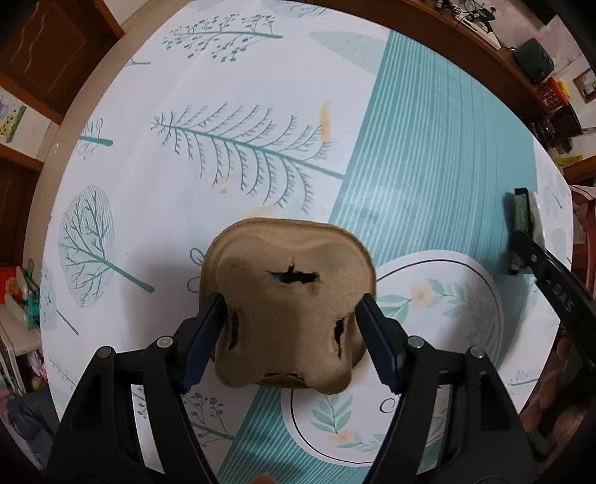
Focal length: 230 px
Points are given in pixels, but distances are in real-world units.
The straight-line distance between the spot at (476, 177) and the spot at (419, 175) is 6.2cm.
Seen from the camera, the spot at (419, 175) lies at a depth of 13.9cm.
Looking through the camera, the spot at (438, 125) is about 14.4cm away.
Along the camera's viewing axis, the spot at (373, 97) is 14.5cm out.
